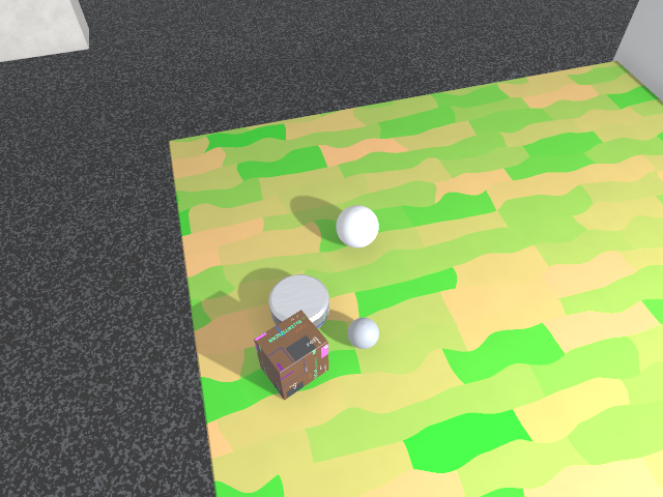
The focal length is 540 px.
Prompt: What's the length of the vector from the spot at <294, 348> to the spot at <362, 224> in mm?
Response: 237

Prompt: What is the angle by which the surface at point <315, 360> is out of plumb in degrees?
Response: 0

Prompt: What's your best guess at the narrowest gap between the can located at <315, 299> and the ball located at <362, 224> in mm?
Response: 83

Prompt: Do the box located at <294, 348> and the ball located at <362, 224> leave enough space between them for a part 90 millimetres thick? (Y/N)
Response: Y

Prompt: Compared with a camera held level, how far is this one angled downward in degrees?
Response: 51

